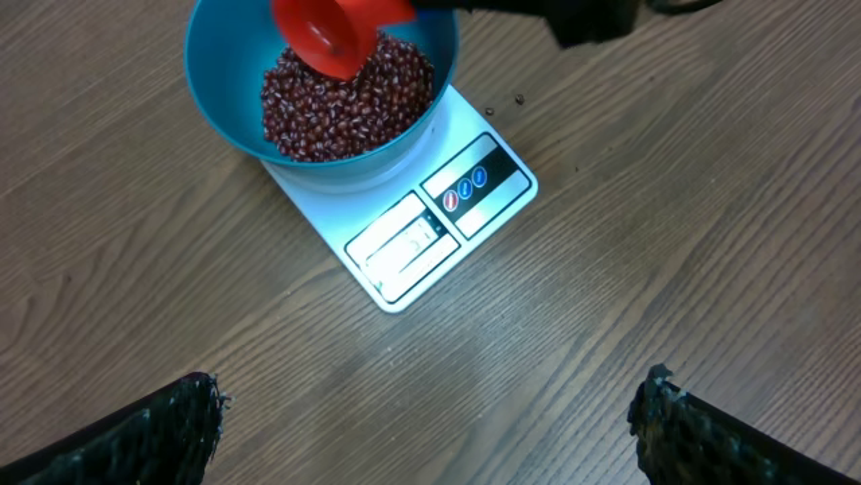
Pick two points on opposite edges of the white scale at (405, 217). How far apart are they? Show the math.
Real span: about 15.2 cm
Edge pixels: (327, 241), (478, 114)
Span in the image = sqrt((478 - 327)^2 + (241 - 114)^2) = 197 px
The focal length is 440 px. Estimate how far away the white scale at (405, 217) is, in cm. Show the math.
Distance from the camera = focal length * real span / span in the image = 440 * 15.2 / 197 = 33.9 cm
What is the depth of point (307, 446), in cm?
31.1
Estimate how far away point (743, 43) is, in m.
0.377
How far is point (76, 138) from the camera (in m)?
0.371
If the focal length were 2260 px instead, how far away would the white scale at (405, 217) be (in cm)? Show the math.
Distance from the camera = focal length * real span / span in the image = 2260 * 15.2 / 197 = 174.4 cm
